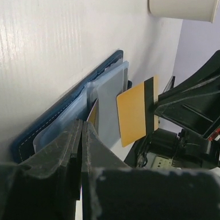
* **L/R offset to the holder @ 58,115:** 1.6 centimeters left
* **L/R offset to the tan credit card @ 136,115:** 5.7 centimeters right
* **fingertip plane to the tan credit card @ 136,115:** 6.4 centimeters
